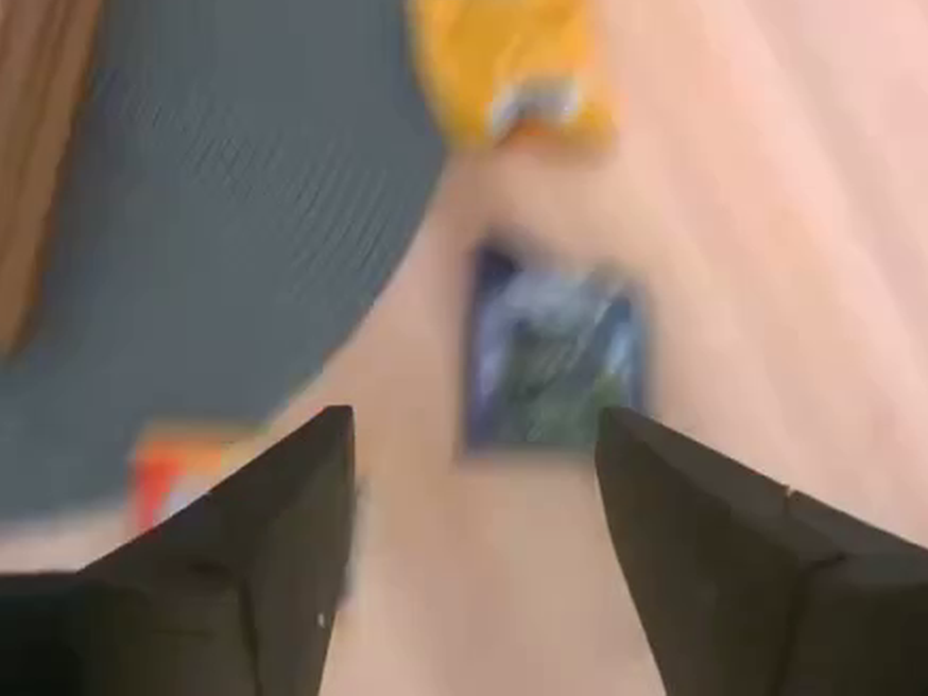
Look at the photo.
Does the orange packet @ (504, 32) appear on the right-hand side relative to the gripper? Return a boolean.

true

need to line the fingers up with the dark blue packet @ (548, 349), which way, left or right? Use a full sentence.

With respect to the fingers, the dark blue packet @ (548, 349) is located on the right.

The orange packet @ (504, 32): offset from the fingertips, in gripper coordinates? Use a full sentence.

Go 1.9 centimetres to the right, 6.5 centimetres up and 16.1 centimetres forward.

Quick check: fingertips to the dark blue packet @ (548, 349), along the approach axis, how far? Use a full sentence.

Only counting the approach direction, the dark blue packet @ (548, 349) is forward of the fingertip plane by 12.3 centimetres.

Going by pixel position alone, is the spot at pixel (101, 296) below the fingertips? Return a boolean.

False.

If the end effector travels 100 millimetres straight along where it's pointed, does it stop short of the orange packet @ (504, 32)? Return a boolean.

true

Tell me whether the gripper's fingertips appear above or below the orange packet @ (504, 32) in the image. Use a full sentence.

The gripper's fingertips appear below the orange packet @ (504, 32) in the image.

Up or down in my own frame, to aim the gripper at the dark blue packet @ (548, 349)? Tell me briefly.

Shift down.

